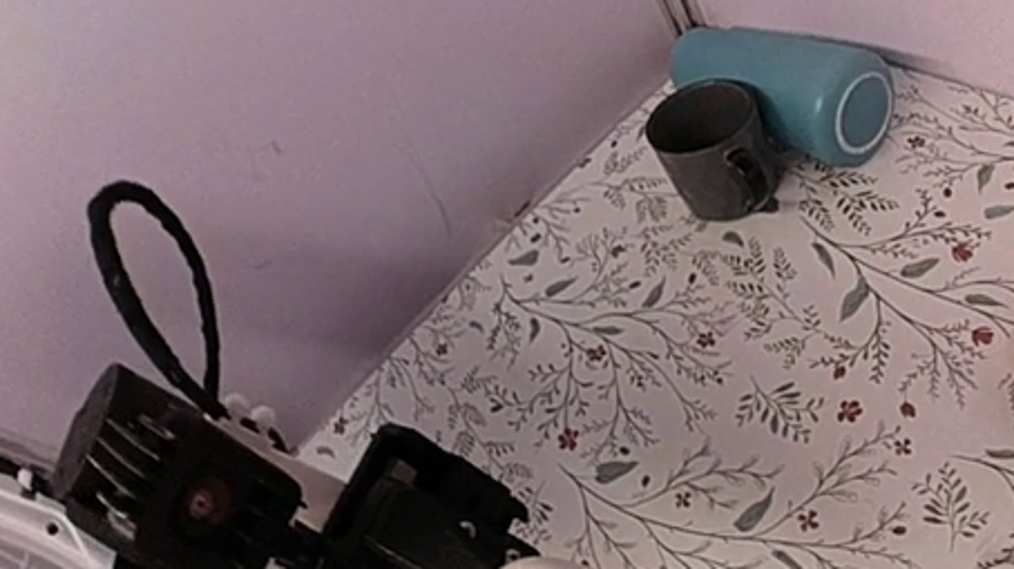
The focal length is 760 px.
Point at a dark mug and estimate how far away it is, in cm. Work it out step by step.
Pixel: (718, 108)
Edge pixels: (688, 87), (741, 215)
Span in the image = sqrt((741 - 688)**2 + (215 - 87)**2) = 139 px
True span ~ 11.5 cm
Distance from the camera = focal length * true span / span in the image = 760 * 11.5 / 139 = 62.9 cm
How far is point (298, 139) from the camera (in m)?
0.632
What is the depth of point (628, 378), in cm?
57.7
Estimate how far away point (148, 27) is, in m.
0.500
